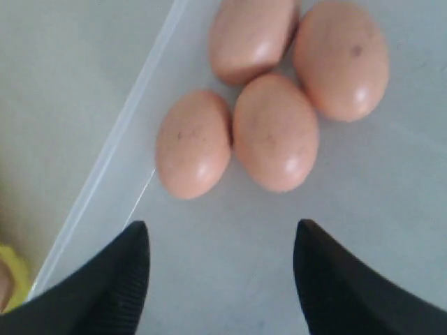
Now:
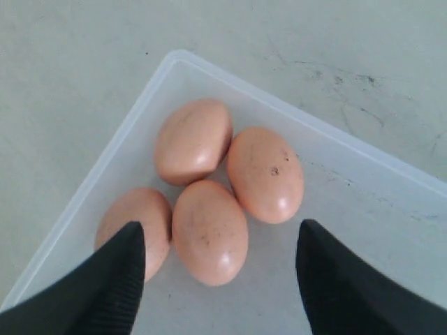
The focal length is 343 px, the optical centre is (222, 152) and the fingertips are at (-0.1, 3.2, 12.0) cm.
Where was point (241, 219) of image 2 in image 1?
[310, 116]
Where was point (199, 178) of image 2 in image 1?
[261, 72]
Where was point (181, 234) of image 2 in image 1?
[243, 137]
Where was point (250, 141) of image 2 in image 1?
[323, 18]
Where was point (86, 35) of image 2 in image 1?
out of view
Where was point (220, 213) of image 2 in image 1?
[285, 112]
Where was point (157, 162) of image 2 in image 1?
[212, 58]
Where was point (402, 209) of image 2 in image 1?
out of view
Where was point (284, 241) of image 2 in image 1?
[359, 141]
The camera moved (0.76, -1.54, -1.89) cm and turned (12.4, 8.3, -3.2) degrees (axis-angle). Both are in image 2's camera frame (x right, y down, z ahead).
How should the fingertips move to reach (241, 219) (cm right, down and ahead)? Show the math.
In image 1: (310, 116)
Lens distortion: small
Without the rotation = (310, 116) rotated by (-12.4, -8.3, 3.2) degrees = (258, 194)
Disparity in y = 194 - 219 = -25 px
Pixels from centre = 194 - 152 = 42 px
Depth = (focal length · move down - pixels from centre · move ahead) / disparity = (343 · (-1.54) - 42 · (-1.89)) / (-25) = (-528.22 - (-79.38)) / (-25) = -448.84 / (-25) = 18.0 cm
Right of the camera = (x - centre x) · depth / focal length = (241 - 222) · 18.0 / 343 = 1.0 cm
Down from the camera = (y - centre y) · depth / focal length = (219 - 152) · 18.0 / 343 = 3.5 cm
Offset = (right, down, depth) - fingertips = (1.0, 3.5, 18.0) - (-0.1, 3.2, 12.0) = (1.1, 0.3, 6.0) cm
Between the fingers? no
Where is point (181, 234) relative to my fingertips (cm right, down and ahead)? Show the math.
In image 1: (243, 137)
Lens distortion: small
Without the rotation = (243, 137) rotated by (-12.4, -8.3, 3.2) degrees = (192, 212)
Disparity in y = 212 - 234 = -22 px
Pixels from centre = 212 - 152 = 60 px
Depth = (focal length · move down - pixels from centre · move ahead) / disparity = (343 · (-1.54) - 60 · (-1.89)) / (-22) = (-528.22 - (-113.4)) / (-22) = -414.82 / (-22) = 18.9 cm
Right of the camera = (x - centre x) · depth / focal length = (181 - 222) · 18.9 / 343 = -2.3 cm
Down from the camera = (y - centre y) · depth / focal length = (234 - 152) · 18.9 / 343 = 4.5 cm
Offset = (right, down, depth) - fingertips = (-2.3, 4.5, 18.9) - (-0.1, 3.2, 12.0) = (-2.2, 1.3, 6.9) cm
Between the fingers? no
